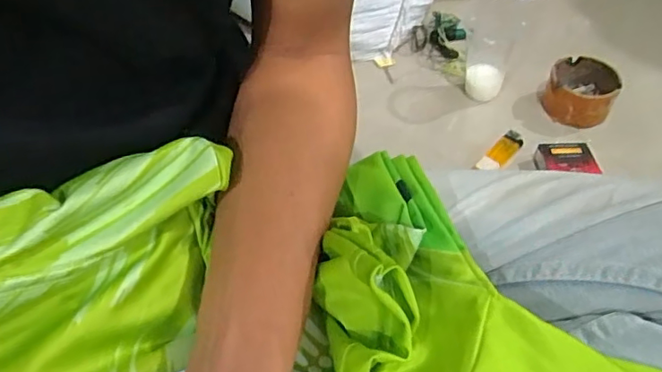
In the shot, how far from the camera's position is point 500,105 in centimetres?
68.2

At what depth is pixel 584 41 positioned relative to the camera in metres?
1.093

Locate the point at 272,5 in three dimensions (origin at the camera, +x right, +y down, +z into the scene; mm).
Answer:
(-32, -99, 318)

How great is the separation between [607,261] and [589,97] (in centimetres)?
40.5

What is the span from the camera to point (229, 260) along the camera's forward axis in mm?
289

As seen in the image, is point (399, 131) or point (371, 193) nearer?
point (371, 193)

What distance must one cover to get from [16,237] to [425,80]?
56.2cm

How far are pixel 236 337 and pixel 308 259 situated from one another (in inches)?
2.21

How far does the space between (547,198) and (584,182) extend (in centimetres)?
2.5

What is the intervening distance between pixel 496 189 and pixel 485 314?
0.108 meters

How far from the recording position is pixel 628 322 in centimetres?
29.3

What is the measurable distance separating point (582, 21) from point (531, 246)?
962 millimetres

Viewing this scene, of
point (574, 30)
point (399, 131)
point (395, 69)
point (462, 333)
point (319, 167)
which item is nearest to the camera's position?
point (462, 333)

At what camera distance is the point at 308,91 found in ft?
1.126

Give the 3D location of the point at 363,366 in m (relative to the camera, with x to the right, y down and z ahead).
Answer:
(0.016, 0.087, 0.267)

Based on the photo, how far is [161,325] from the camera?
0.301 m

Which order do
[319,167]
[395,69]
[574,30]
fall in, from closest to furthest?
[319,167]
[395,69]
[574,30]

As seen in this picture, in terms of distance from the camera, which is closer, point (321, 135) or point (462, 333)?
point (462, 333)

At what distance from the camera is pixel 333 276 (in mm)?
300

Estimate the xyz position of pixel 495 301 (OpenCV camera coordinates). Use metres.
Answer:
(0.086, 0.060, 0.286)

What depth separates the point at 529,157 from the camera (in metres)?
0.615

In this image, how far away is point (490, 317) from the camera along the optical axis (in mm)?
280
